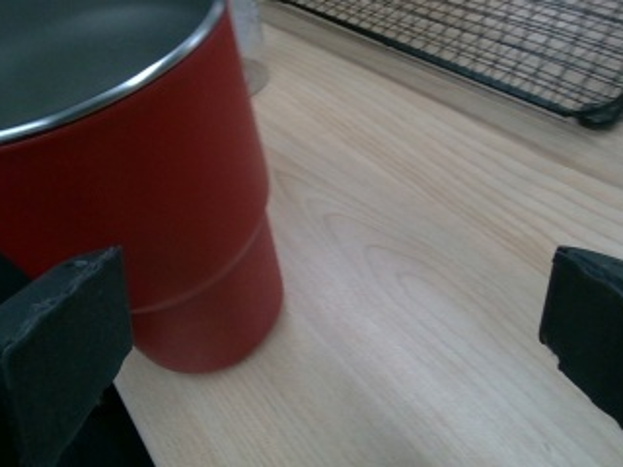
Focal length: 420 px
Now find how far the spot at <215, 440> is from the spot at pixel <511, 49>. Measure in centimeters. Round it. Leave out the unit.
31
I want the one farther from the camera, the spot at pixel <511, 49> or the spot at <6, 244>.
spot at pixel <511, 49>
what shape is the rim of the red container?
round
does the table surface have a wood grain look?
yes, it has a light wood grain pattern.
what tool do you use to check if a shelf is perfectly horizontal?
a spirit level
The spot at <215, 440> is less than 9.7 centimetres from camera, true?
no
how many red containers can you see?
there's one red container.
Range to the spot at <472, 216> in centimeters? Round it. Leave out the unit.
21
